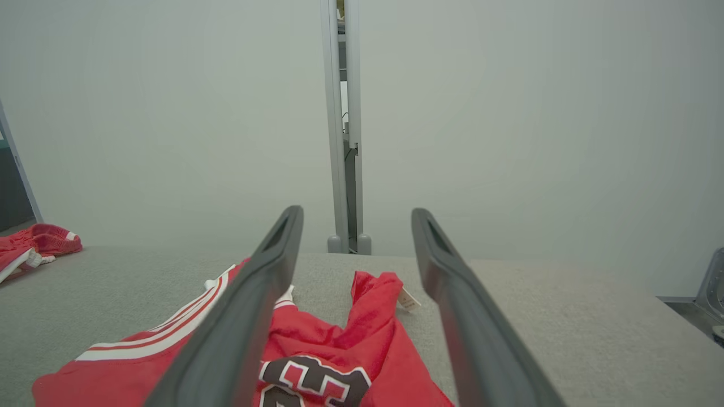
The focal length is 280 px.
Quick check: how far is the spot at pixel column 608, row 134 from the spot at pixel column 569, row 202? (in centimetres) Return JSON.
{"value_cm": 17.2}

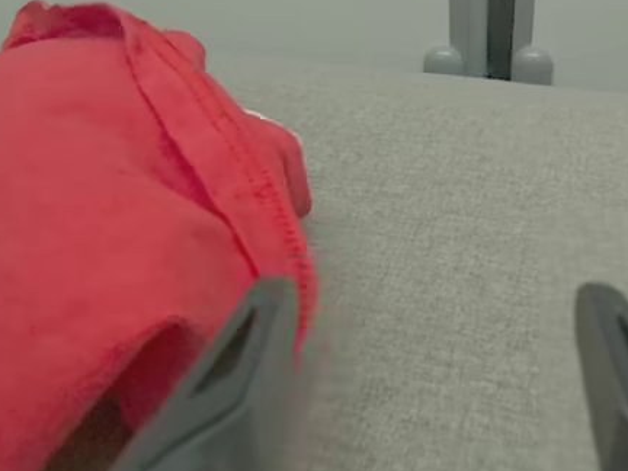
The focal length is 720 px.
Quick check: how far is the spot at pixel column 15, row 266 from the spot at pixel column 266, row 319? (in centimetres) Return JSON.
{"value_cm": 6.6}

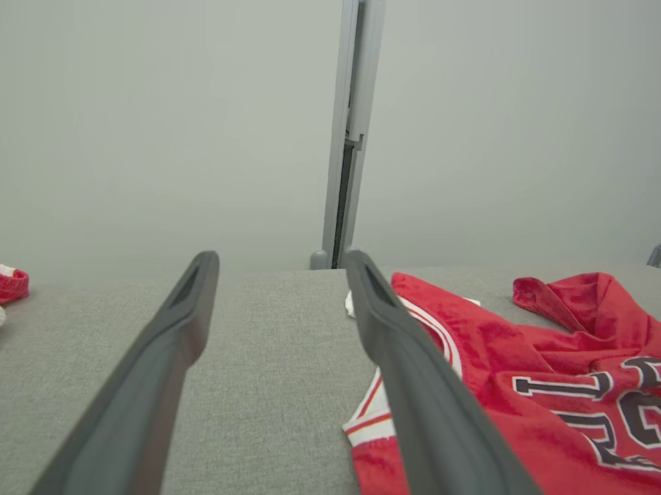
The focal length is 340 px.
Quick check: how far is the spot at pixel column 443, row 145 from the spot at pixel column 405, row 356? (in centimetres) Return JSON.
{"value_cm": 76.4}

